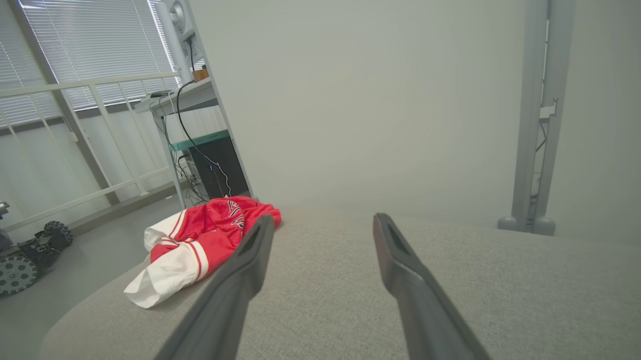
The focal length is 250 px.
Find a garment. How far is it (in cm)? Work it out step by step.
Pixel: (201, 240)
Edges: (140, 272), (265, 204)
Size in the image = √((265 − 140)² + (272 − 204)²) = 142 px
True size ≈ 25.0 cm
Depth = focal length × true size / size in the image = 250 × 25.0 / 142 = 44.0 cm
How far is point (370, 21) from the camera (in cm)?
57.7
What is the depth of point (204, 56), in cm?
93.5
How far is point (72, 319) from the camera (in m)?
0.363
